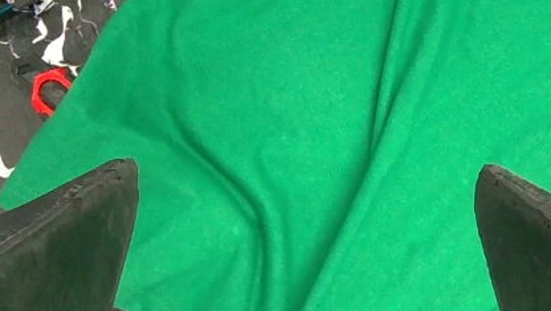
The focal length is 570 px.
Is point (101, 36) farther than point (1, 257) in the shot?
Yes

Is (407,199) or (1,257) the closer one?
(1,257)

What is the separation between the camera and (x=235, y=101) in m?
0.329

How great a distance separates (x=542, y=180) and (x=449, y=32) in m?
0.110

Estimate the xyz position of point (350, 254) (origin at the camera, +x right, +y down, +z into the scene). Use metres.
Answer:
(0.046, 0.059, 0.347)

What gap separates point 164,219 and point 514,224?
0.755 feet

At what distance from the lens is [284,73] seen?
330 millimetres

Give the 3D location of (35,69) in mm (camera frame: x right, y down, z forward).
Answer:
(-135, -49, 327)

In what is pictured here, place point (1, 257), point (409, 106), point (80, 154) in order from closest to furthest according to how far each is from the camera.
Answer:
1. point (1, 257)
2. point (80, 154)
3. point (409, 106)

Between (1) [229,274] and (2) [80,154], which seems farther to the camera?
(1) [229,274]

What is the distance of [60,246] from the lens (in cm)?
11.1

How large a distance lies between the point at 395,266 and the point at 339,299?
3.9cm

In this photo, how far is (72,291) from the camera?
11.6cm

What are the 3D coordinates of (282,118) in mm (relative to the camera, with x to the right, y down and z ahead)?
(5, -22, 333)

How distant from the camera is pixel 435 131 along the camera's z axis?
341mm

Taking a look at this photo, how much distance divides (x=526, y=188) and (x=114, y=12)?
26.9cm

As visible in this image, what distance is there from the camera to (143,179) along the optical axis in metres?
0.316

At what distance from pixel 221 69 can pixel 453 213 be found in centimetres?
16.5

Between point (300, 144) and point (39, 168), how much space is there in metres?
0.142

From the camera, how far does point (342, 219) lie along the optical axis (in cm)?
34.2

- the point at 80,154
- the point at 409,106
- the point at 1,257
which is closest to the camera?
the point at 1,257

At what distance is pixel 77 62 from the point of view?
33.0cm

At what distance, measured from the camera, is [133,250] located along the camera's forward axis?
0.322 metres
